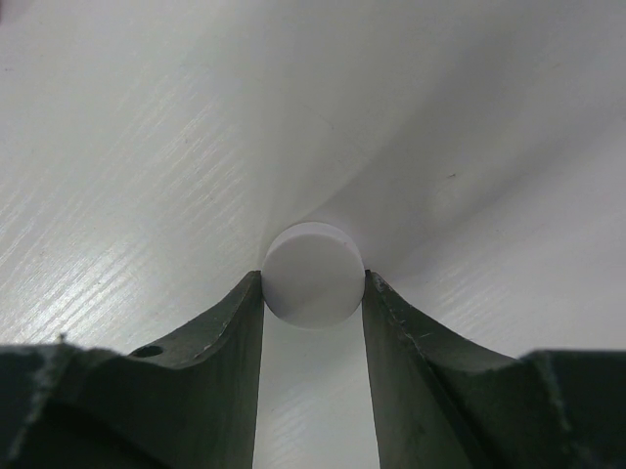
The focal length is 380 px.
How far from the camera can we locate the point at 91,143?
0.463ft

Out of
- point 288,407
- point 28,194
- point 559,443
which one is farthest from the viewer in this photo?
point 288,407

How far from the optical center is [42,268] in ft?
0.538

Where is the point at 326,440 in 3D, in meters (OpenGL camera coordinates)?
(0.004, -0.099, -0.185)

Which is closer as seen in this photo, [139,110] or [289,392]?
[139,110]

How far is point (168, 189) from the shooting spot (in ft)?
0.476

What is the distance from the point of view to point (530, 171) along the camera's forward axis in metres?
0.130

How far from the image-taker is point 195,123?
0.135 m

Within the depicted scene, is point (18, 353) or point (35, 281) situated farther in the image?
point (35, 281)

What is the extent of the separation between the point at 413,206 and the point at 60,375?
0.122 meters

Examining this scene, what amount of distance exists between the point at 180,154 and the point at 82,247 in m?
0.062

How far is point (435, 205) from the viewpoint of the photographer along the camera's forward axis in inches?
5.42

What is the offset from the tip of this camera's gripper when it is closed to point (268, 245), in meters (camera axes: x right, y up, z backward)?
(-0.018, 0.013, 0.000)

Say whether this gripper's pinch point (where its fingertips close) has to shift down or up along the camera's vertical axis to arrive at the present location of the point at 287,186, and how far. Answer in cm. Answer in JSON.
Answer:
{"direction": "up", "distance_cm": 3.5}

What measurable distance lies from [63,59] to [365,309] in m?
0.136

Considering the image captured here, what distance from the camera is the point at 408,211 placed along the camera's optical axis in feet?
0.458

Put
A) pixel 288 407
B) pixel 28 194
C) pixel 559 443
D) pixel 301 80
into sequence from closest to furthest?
pixel 559 443 → pixel 301 80 → pixel 28 194 → pixel 288 407

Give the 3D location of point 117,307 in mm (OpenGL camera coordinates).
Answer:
(-88, -31, -168)

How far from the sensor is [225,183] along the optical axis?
0.467 ft

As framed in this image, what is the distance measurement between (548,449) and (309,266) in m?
0.105

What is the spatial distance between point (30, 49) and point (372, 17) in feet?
0.383

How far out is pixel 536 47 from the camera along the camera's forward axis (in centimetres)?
11.7

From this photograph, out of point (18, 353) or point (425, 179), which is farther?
point (425, 179)

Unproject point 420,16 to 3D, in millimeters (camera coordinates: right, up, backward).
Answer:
(32, 68, -117)

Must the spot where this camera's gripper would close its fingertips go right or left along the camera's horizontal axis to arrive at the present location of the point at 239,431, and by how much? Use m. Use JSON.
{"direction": "left", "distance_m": 0.017}

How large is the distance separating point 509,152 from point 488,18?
43 mm

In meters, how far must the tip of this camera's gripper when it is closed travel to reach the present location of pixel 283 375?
0.053
